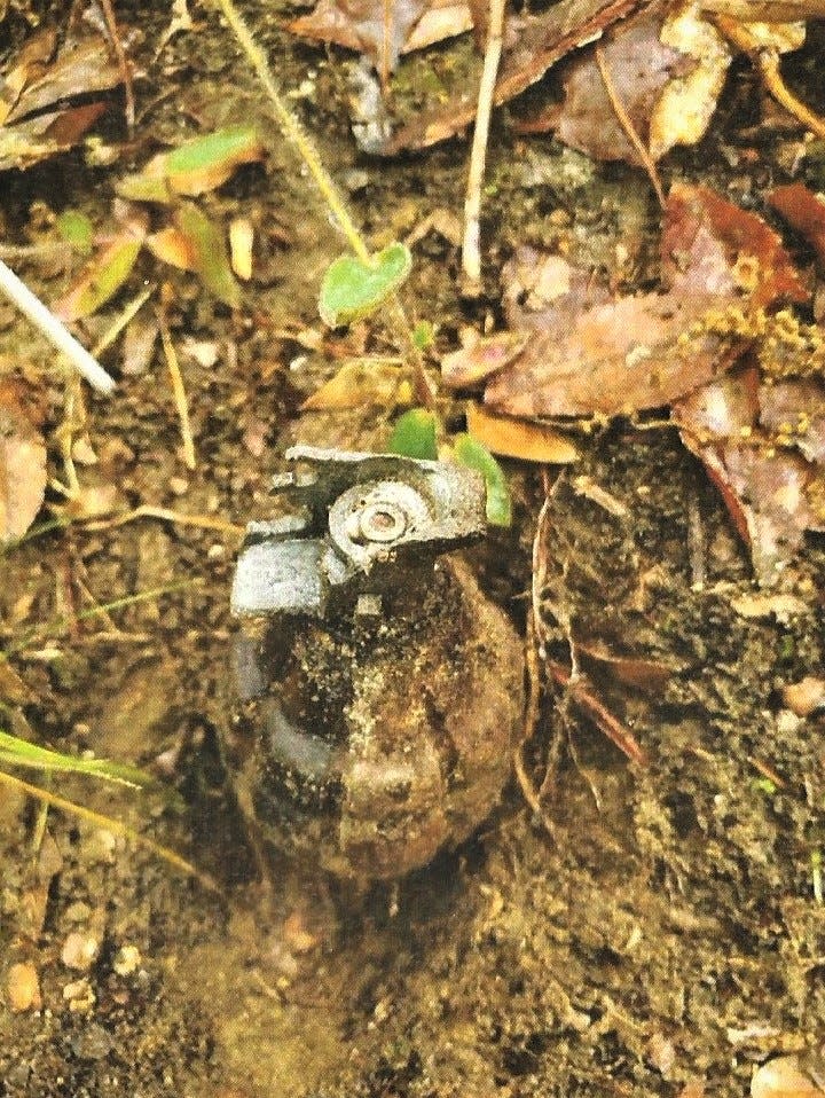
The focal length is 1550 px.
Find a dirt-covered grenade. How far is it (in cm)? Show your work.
Pixel: (370, 667)
Edges: (367, 454), (370, 877)
Size in the image = sqrt((370 - 367)**2 + (877 - 454)**2) = 423 px
Actual size ~ 8.6 cm
Distance = focal length * actual size / size in the image = 1550 * 8.6 / 423 = 31.5 cm
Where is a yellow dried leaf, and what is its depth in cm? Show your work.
Pixel: (691, 87)
Edges: (657, 159), (704, 20)
Size in the image = sqrt((704 - 657)**2 + (159 - 20)**2) = 147 px
Actual size ~ 3.4 cm
Distance = focal length * actual size / size in the image = 1550 * 3.4 / 147 = 35.9 cm
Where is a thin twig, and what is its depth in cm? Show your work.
Pixel: (534, 667)
Edges: (534, 815), (544, 481)
Size in the image = sqrt((544 - 534)**2 + (815 - 481)**2) = 334 px
Actual size ~ 7.8 cm
Distance = focal length * actual size / size in the image = 1550 * 7.8 / 334 = 36.2 cm
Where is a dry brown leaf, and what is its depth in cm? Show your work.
Pixel: (615, 360)
Edges: (485, 394), (735, 339)
Size in the image = sqrt((735 - 485)**2 + (394 - 339)**2) = 256 px
Actual size ~ 5.8 cm
Distance = focal length * actual size / size in the image = 1550 * 5.8 / 256 = 35.1 cm
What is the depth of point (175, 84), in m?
0.38
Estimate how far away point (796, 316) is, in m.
0.35
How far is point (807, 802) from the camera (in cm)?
33.8
